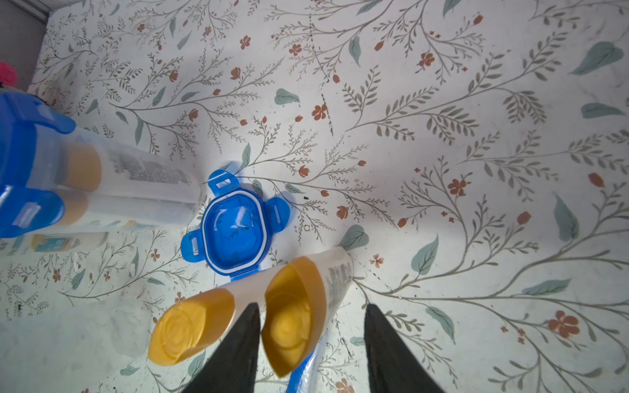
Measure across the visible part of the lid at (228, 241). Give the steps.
Physical span ≈ 8.6 cm
Edges: (216, 271), (251, 192)
Apparent span = √((251 - 216)² + (271 - 192)²) = 86 px
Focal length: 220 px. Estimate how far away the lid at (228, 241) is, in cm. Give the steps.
Distance = focal length × physical span / apparent span = 220 × 8.6 / 86 = 22.0 cm
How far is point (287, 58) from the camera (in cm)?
25.5
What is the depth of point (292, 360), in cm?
8.6
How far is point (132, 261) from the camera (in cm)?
28.3
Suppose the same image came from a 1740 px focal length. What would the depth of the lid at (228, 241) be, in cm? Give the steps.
Distance = focal length × physical span / apparent span = 1740 × 8.6 / 86 = 174.0 cm
